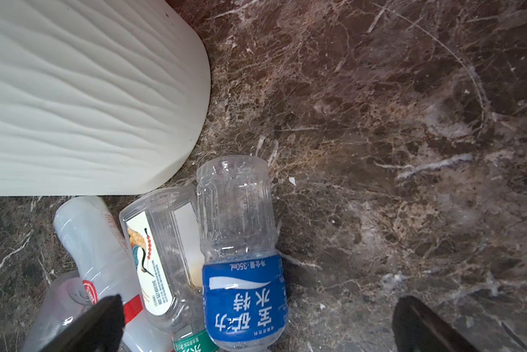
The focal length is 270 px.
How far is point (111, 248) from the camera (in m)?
0.286
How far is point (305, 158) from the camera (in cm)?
24.3
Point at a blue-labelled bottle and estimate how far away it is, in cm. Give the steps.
Pixel: (245, 293)
Edges: (202, 276), (282, 271)
Size in the image = √((282 - 202)² + (276 - 271)²) = 80 px
True size ≈ 5.9 cm
Distance = focal length × true size / size in the image = 270 × 5.9 / 80 = 19.9 cm
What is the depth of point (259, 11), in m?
0.294
